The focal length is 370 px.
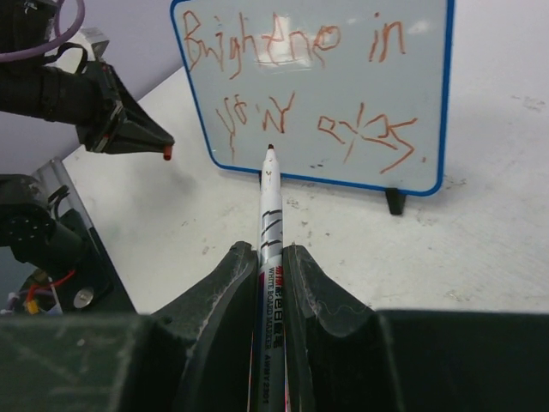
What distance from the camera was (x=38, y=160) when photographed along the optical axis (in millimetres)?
714

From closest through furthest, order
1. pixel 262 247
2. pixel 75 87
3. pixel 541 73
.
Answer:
1. pixel 262 247
2. pixel 75 87
3. pixel 541 73

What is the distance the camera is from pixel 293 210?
1.471 ft

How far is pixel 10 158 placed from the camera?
685mm

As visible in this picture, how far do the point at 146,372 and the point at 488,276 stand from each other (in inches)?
14.21

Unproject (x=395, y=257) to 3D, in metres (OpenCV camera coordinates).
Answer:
(0.121, 0.052, 0.369)

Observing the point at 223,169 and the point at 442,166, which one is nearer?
the point at 442,166

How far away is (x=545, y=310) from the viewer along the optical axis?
29.8cm

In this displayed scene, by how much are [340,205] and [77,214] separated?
1.375 ft

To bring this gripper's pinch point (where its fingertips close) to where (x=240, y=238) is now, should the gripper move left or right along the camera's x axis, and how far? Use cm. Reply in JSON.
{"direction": "left", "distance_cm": 3.9}

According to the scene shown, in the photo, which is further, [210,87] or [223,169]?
[223,169]

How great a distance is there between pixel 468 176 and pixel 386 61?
160 millimetres

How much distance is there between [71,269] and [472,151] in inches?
20.66

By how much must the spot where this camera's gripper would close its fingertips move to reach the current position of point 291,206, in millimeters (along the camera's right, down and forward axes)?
(22, -18, 304)

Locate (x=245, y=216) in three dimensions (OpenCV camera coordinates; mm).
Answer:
(-36, 13, 469)

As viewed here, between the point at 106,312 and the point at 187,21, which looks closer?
the point at 187,21

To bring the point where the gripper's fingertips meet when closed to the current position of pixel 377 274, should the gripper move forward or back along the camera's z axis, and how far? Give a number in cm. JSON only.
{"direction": "forward", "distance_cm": 21.7}

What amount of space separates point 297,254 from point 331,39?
275 millimetres

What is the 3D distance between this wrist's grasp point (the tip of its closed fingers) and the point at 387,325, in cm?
11.9

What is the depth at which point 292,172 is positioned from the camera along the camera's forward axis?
1.477ft

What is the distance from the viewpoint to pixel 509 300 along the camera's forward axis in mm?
311

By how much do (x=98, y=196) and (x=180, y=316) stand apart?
1.967 feet

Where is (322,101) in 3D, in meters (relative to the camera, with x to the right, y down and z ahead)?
(0.048, -0.105, 0.376)

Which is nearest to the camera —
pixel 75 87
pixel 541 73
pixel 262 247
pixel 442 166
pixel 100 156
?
pixel 262 247

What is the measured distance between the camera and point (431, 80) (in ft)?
1.020

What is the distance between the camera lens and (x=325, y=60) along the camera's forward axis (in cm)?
35.1

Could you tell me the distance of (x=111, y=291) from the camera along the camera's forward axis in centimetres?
47.7
